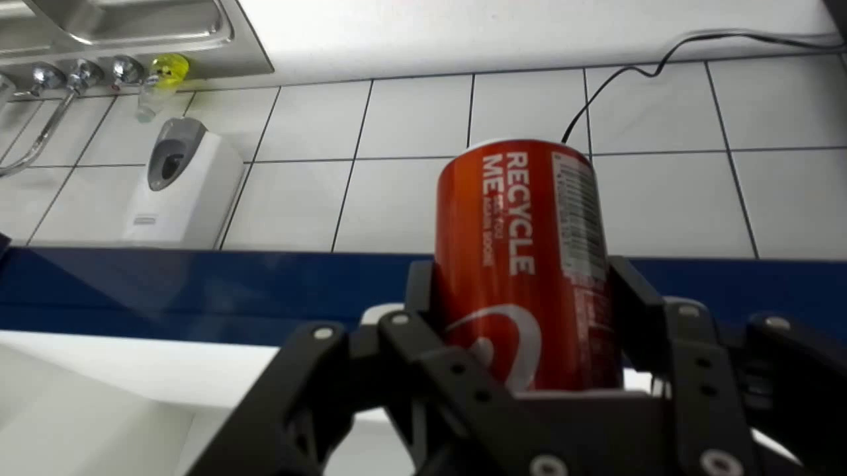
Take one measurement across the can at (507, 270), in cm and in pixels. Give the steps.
True span ≈ 5.1 cm
Edges: (436, 280), (606, 257)
Span in pixels = √((606 - 436)² + (280 - 257)²) = 172 px
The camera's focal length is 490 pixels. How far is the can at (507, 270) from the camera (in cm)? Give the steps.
Depth = focal length · true span / span in pixels = 490 · 5.1 / 172 = 14.5 cm
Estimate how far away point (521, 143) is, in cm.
15.3
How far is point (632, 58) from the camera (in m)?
0.86
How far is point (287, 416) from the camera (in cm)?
9.0
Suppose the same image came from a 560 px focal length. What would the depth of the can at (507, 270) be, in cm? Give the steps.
Depth = focal length · true span / span in pixels = 560 · 5.1 / 172 = 16.6 cm
